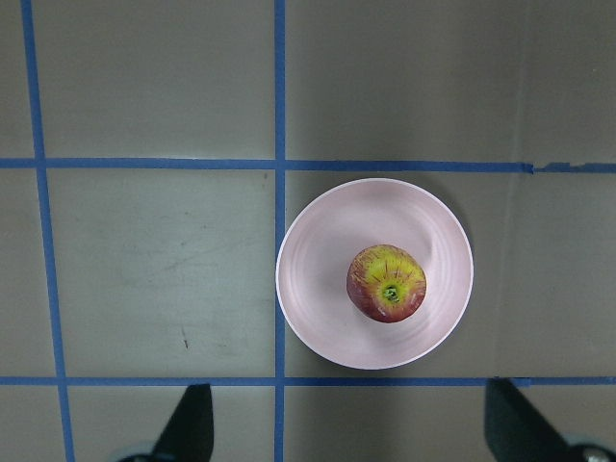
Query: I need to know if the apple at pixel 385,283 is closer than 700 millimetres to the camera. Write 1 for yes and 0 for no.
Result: 1
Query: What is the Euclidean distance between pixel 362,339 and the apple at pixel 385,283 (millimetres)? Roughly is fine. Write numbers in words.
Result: One hundred eight millimetres.
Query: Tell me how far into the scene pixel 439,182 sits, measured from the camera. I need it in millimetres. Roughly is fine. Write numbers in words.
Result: Four hundred fifty-seven millimetres.
